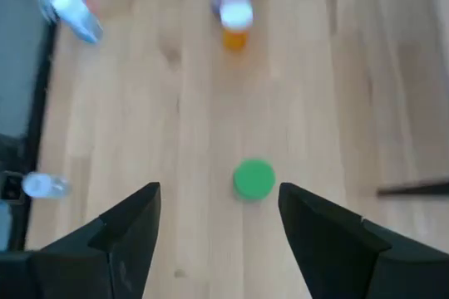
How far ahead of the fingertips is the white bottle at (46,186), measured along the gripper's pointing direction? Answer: 22.7 centimeters.
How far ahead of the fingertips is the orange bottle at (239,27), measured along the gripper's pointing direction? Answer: 32.2 centimeters.
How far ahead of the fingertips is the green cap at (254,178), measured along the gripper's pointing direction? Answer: 17.3 centimeters.
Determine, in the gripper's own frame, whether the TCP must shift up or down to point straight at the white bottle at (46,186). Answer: Down.
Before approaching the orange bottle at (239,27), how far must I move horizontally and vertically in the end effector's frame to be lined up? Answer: Right 5.7 centimeters / up 8.2 centimeters.
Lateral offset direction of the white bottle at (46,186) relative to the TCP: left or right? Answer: Left.
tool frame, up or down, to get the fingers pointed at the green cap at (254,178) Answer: Down.
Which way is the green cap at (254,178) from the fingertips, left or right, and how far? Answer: Right 5.9 centimeters.
